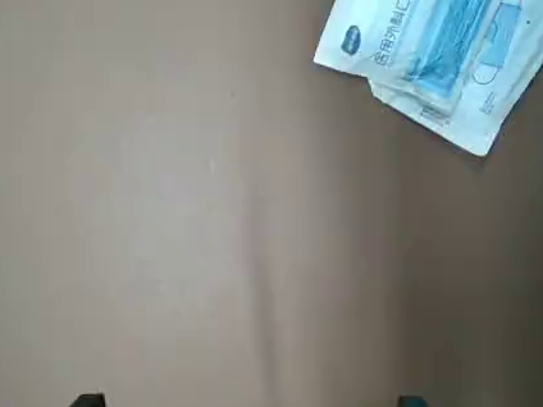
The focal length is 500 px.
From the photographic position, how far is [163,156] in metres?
0.53

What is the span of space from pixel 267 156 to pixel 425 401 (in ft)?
1.23

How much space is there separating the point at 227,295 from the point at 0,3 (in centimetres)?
36.9

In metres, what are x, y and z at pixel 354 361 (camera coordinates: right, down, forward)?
(0.102, 0.195, 0.597)

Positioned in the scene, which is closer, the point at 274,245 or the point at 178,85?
the point at 178,85

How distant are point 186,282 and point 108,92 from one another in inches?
8.61

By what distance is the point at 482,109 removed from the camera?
19.96 inches

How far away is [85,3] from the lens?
488 mm

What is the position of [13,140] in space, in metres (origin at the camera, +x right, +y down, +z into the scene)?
(-0.266, -0.065, 0.521)

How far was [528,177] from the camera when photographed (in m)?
0.54

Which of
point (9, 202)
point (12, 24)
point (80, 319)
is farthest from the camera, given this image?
point (80, 319)

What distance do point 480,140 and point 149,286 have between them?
39.5 cm

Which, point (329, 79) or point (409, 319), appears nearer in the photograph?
point (329, 79)

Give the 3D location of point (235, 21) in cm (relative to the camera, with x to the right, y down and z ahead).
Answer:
(-3.5, -17.5, 49.3)

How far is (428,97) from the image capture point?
1.627 ft

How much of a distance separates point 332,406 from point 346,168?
0.31 m

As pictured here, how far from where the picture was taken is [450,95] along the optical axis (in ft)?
1.62

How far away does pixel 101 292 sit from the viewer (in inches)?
22.36

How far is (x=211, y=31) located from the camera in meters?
0.50

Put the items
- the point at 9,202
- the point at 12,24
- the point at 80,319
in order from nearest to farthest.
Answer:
the point at 12,24
the point at 9,202
the point at 80,319

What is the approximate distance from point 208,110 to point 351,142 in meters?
0.15

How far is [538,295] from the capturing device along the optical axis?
0.58m

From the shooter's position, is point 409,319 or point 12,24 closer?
point 12,24
